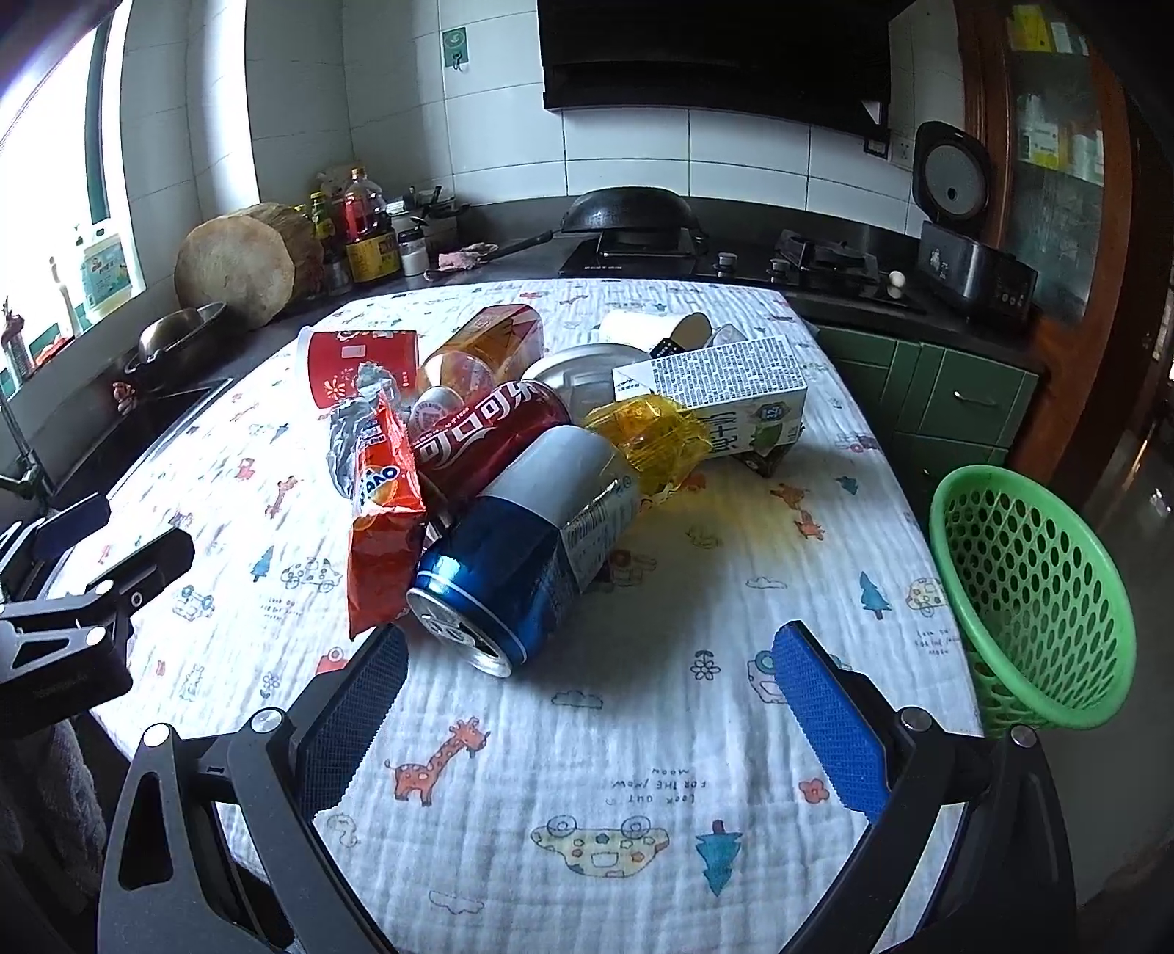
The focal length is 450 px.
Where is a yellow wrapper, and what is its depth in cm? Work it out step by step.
Location: (646, 441)
Opposite edges: (622, 401), (687, 476)
Size in the image = √((687 - 622)² + (476 - 401)²) = 99 px
True size ≈ 5.0 cm
Distance = focal length · true size / size in the image = 450 · 5.0 / 99 = 22.7 cm
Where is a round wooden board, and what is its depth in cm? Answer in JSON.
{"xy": [235, 272], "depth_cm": 66.7}
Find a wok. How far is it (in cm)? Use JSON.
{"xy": [624, 213], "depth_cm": 79.3}
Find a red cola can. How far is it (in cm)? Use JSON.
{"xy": [485, 441], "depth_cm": 22.5}
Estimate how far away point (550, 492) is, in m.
0.19
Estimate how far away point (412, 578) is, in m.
0.17
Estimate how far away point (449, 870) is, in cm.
12.5
